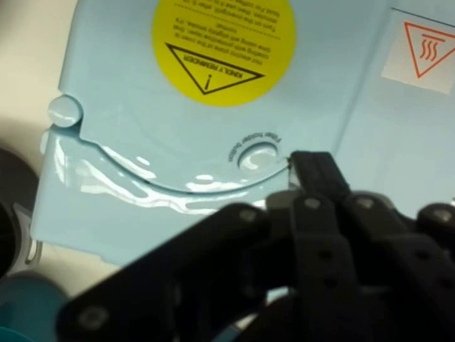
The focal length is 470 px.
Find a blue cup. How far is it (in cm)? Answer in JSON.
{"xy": [8, 323], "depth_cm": 42.4}
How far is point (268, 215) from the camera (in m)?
0.127
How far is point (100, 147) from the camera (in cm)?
22.4
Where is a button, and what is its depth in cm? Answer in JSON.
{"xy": [259, 156], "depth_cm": 22.0}
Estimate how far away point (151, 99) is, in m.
0.215
